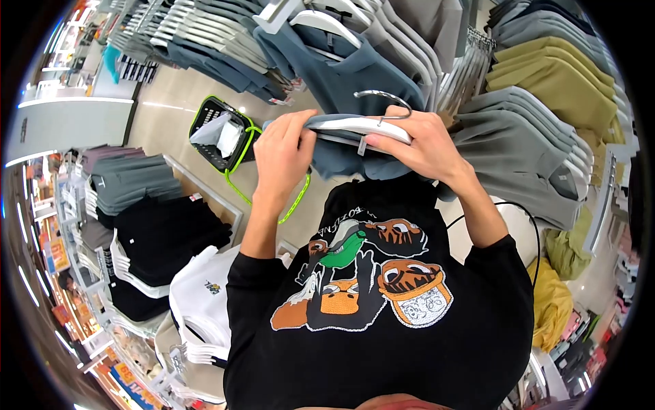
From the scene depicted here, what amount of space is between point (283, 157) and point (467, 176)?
25.4cm

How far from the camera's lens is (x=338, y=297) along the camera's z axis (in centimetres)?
24.0

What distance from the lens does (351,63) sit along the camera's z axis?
12.87 inches

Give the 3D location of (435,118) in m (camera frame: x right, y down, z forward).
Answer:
(0.139, -0.108, 0.223)

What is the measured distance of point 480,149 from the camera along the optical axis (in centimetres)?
49.0

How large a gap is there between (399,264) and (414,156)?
146 millimetres

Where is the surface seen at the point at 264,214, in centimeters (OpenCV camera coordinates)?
(-9.6, 1.6, 32.5)

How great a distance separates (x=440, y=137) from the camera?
0.717 ft

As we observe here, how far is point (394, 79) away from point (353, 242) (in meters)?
0.304

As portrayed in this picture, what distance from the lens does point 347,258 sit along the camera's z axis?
0.321 m

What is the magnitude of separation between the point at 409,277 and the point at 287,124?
26.1 centimetres

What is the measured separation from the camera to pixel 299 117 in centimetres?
27.8

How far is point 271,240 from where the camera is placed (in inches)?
14.75

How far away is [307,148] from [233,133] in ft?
3.743

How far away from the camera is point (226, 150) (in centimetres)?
125.3

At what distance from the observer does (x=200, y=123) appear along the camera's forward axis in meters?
1.169

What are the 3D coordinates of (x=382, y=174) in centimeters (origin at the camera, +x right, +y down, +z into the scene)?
(10.1, -5.4, 35.8)
